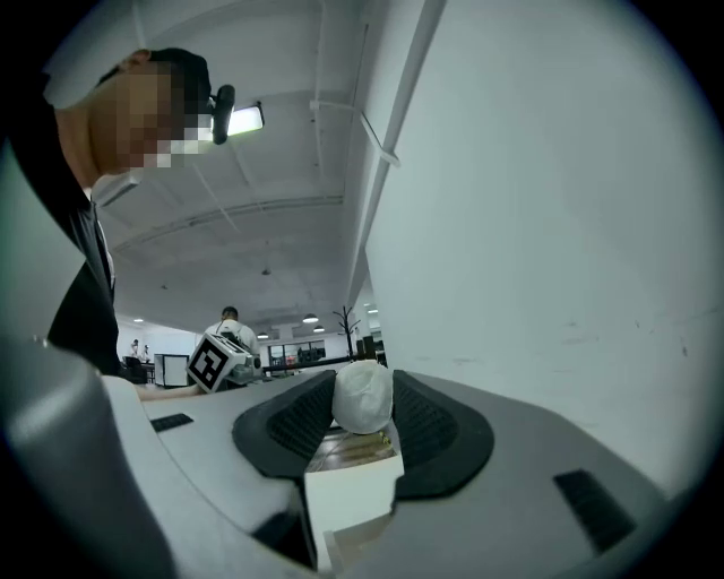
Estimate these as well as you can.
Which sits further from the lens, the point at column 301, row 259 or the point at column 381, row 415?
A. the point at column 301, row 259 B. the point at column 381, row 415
A
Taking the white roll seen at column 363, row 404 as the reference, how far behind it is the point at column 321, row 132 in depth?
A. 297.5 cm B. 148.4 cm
B
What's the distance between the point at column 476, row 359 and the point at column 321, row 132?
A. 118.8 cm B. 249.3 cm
B
